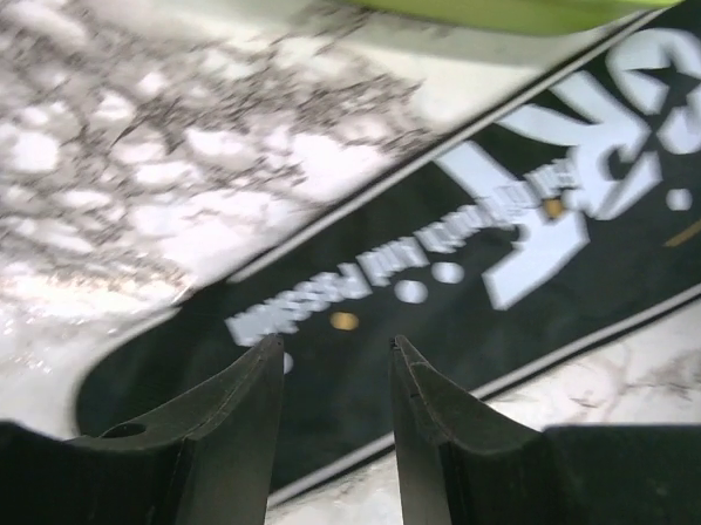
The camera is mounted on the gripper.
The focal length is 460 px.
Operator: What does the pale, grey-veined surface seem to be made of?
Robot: It looks like marble or a marble-patterned material.
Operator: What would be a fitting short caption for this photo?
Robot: Gripper above a black printed item
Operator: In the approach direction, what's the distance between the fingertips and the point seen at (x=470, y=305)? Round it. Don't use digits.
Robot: eleven centimetres
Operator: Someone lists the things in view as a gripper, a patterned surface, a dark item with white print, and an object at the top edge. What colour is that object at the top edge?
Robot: Green
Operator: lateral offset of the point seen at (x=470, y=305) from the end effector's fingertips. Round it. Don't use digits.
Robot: right eight centimetres
